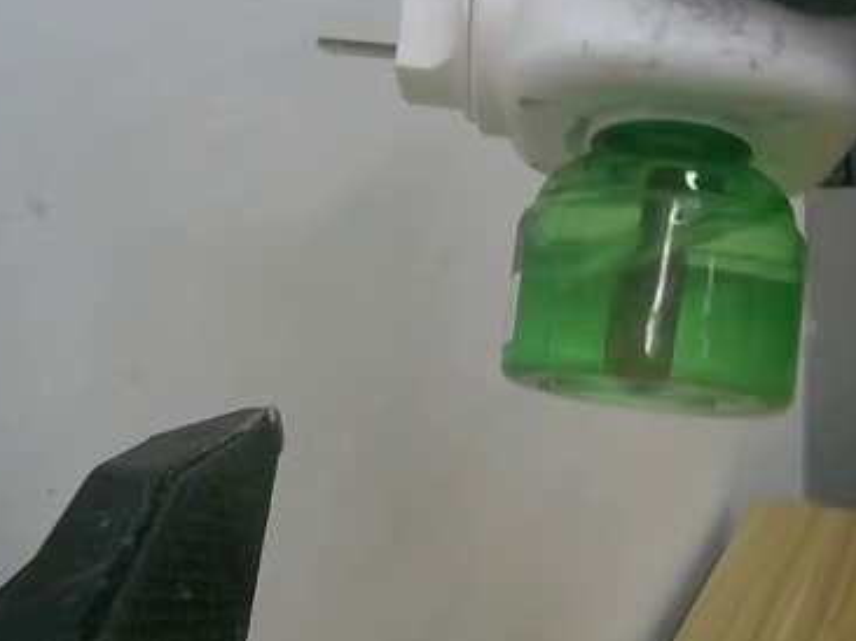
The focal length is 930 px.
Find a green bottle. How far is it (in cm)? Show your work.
Pixel: (660, 246)
Endpoints: (516, 251), (802, 280)
Span in the image = √((802 − 516)² + (280 − 251)²) = 287 px
Real span ≈ 3.9 cm
Depth = focal length × real span / span in the image = 930 × 3.9 / 287 = 12.6 cm
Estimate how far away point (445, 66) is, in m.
0.12
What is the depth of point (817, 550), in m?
0.54
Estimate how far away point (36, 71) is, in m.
0.17
